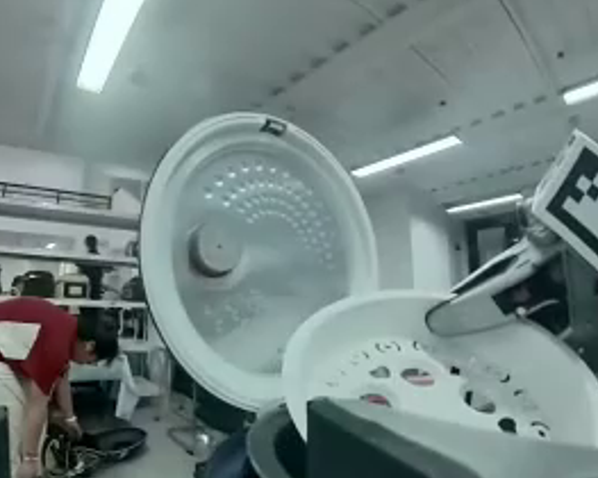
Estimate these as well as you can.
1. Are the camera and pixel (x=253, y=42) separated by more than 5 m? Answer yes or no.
no
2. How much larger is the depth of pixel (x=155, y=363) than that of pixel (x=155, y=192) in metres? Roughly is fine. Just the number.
3.0
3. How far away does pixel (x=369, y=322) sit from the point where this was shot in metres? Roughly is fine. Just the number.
0.3
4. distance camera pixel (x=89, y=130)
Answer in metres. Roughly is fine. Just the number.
3.1
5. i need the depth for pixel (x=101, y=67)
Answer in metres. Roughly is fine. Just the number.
1.8
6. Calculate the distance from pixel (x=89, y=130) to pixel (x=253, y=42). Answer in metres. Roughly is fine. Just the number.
2.0
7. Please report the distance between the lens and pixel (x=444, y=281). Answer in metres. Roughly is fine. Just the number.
6.1
